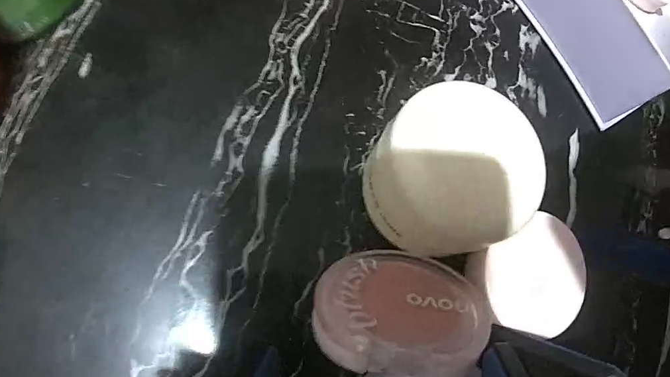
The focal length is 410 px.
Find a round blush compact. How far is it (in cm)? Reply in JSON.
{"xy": [396, 313], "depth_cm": 12.2}
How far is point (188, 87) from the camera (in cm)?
14.3
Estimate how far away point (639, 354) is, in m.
0.19
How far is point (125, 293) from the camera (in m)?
0.13
